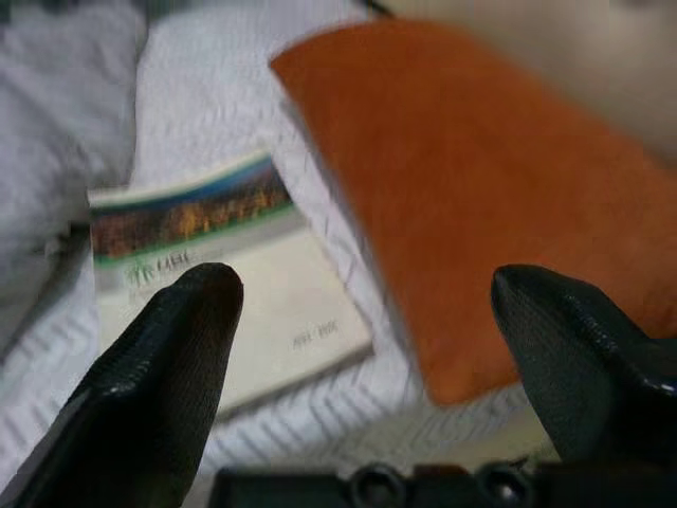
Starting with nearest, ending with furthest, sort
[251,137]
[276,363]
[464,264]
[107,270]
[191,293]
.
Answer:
[191,293]
[464,264]
[276,363]
[107,270]
[251,137]

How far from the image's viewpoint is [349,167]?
1.138 ft

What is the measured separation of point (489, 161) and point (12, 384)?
38.3 cm

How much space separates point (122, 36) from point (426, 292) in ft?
2.347

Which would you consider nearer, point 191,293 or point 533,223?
point 191,293

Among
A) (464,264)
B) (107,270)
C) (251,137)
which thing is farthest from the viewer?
(251,137)

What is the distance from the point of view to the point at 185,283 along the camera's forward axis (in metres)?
0.084

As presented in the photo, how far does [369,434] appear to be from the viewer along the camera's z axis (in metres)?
0.311

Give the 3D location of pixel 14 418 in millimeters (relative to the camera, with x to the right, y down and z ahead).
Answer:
(-228, 118, 298)

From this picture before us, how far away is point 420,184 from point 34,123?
46.9 cm

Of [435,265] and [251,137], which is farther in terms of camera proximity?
[251,137]

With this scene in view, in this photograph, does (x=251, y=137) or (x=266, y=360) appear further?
(x=251, y=137)

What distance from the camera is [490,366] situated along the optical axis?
0.758ft

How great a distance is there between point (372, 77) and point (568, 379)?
37.5 centimetres

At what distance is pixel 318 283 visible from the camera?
1.180ft

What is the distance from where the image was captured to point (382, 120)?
0.357 m

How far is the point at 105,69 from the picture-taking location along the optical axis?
61.5 cm

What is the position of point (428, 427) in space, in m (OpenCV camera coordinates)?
(0.070, 0.139, 0.333)

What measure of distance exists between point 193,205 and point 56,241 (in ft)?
0.400

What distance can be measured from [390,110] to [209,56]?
446 millimetres

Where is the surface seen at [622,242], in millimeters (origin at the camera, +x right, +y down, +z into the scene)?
(170, -4, 254)

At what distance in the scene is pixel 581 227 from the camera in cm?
25.9

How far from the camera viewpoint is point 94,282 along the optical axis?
370mm
